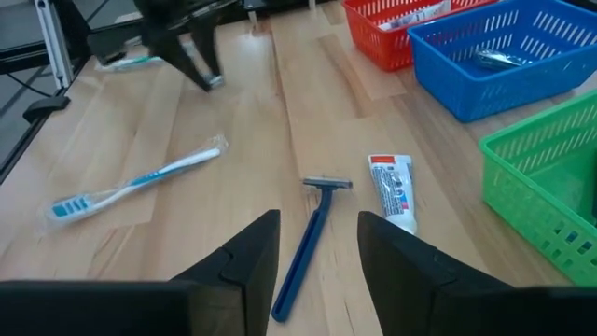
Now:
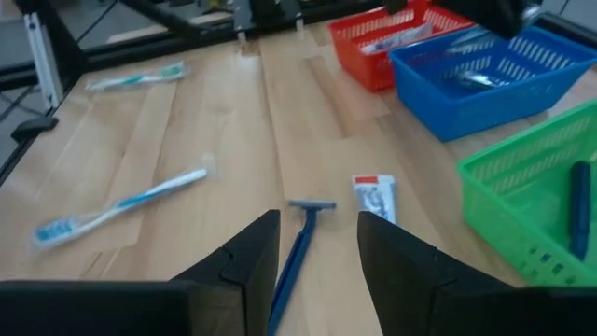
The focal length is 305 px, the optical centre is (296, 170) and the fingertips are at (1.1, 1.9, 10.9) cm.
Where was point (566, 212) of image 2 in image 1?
[591, 193]
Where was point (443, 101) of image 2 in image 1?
[464, 79]
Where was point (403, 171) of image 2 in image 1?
[420, 150]
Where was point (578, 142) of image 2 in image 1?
out of view
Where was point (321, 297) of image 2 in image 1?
[337, 275]
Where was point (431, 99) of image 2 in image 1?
[452, 77]
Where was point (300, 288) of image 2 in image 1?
[316, 266]
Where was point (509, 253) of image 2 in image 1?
[531, 233]
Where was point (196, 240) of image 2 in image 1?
[210, 219]
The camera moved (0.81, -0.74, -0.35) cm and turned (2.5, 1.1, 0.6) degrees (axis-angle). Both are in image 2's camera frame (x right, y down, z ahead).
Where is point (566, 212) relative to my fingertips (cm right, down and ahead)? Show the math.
In image 1: (591, 193)
Lens distortion: small
Corrected for the turn = (591, 193) rotated by (-2.5, -1.1, -0.6) degrees = (581, 203)
Disparity in x = 581 - 566 = 15 px
Pixels from centre = 581 - 296 = 285 px
Depth = (focal length * move right - pixels from centre * move ahead) / disparity = (305 * 0.81 - 285 * (-0.35)) / 15 = (247.05 - (-99.75)) / 15 = 346.8 / 15 = 23.1 cm
Right of the camera ~ 20.8 cm
Down from the camera ~ 3.2 cm
From the fingertips = (right, down, depth) - fingertips = (20.8, 3.2, 23.1) - (1.1, 1.9, 10.9) = (19.7, 1.3, 12.2) cm
Between the fingers? no
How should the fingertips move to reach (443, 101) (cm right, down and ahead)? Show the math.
In image 1: (464, 79)
Lens distortion: small
Corrected for the turn = (464, 79) rotated by (-2.5, -1.1, -0.6) degrees = (454, 92)
Disparity in x = 454 - 443 = 11 px
Pixels from centre = 454 - 296 = 158 px
Depth = (focal length * move right - pixels from centre * move ahead) / disparity = (305 * 0.81 - 158 * (-0.35)) / 11 = (247.05 - (-55.3)) / 11 = 302.35 / 11 = 27.5 cm
Right of the camera ~ 13.4 cm
Down from the camera ~ -6.3 cm
From the fingertips = (right, down, depth) - fingertips = (13.4, -6.3, 27.5) - (1.1, 1.9, 10.9) = (12.3, -8.2, 16.6) cm
Between the fingers? no
